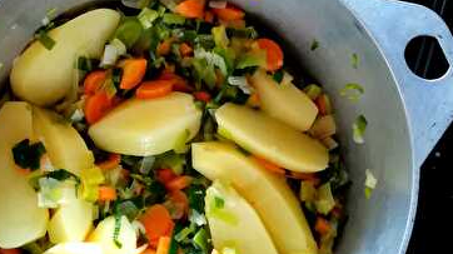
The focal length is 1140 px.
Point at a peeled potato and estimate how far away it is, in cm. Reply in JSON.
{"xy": [8, 182], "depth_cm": 69.4}
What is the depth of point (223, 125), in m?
0.70
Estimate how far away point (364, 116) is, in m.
0.70
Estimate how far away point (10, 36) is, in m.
0.69
